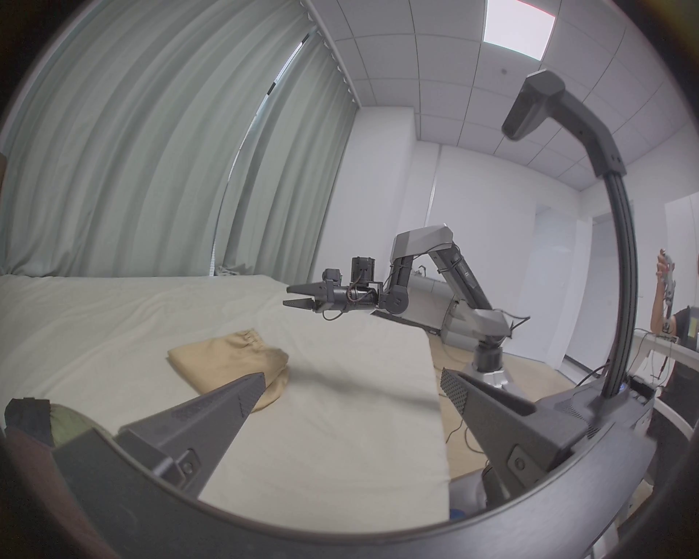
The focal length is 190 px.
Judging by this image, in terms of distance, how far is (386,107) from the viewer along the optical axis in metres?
2.077

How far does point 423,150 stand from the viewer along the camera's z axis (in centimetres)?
259.7

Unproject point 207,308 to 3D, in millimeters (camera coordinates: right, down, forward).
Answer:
(-601, 121, 681)

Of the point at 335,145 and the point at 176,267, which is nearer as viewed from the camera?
the point at 176,267

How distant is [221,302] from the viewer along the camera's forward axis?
0.786 m

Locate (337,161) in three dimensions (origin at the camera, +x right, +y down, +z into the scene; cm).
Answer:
(-15.5, -151.6, 217.1)

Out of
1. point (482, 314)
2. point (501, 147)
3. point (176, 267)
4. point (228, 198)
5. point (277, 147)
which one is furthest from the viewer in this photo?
point (501, 147)

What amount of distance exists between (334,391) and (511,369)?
2649 millimetres

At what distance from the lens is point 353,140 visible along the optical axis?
2.210 meters

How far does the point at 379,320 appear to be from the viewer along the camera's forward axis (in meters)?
1.217

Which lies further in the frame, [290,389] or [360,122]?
[360,122]

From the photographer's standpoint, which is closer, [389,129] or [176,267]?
[176,267]

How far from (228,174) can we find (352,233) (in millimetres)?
1510

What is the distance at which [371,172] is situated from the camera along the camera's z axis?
7.164 ft

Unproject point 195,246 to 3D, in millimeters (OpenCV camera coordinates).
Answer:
(-1006, -218, 1011)

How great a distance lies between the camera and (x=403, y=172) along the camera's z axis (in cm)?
232.4

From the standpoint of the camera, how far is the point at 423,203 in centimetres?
263.3

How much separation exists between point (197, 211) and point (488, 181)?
355.3cm

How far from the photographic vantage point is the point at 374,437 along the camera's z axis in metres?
0.323

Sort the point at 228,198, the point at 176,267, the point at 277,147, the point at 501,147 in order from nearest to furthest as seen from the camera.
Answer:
the point at 176,267 → the point at 228,198 → the point at 277,147 → the point at 501,147

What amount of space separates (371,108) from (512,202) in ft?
8.344

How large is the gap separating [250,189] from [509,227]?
3.305 metres

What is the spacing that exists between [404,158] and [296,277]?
2065mm
